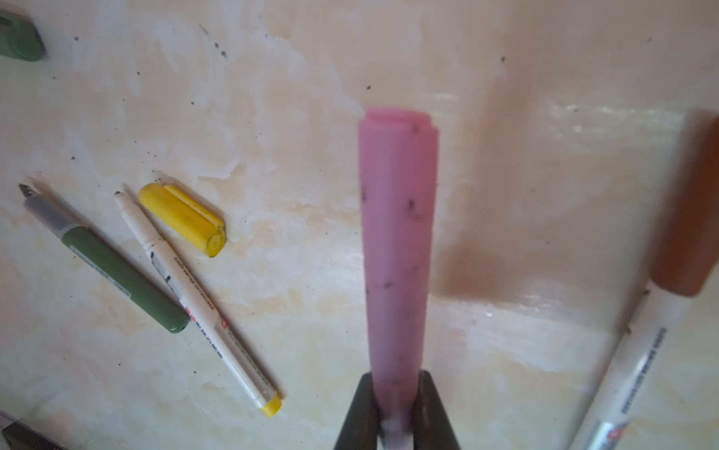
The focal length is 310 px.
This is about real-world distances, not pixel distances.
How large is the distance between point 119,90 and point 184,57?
4.3cm

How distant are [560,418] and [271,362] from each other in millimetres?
135

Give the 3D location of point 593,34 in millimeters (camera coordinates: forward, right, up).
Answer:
(70, 59, 45)

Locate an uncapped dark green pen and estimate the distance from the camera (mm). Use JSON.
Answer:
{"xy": [119, 274], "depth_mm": 184}

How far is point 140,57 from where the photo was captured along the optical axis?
13.5 cm

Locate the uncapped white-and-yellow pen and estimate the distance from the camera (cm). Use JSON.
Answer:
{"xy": [196, 303], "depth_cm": 16.6}

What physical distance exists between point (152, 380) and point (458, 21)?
0.269m

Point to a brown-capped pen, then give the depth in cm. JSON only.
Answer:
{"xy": [717, 207], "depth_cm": 6.4}

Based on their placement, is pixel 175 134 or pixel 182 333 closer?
pixel 175 134

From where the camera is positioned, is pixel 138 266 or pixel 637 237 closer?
pixel 637 237

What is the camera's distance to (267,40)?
0.108 metres

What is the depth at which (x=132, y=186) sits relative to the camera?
0.550ft

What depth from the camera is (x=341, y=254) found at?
0.127 meters

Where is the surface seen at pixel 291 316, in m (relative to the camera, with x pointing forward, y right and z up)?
(0.152, -0.031, -0.040)

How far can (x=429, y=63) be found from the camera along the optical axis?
8.8 cm

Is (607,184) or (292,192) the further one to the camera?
(292,192)

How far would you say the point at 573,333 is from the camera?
97 millimetres

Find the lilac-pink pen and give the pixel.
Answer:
(397, 244)

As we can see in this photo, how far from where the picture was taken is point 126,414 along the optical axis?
0.880 ft

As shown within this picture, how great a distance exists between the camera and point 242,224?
0.474 feet

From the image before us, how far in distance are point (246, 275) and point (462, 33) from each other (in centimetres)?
13.2
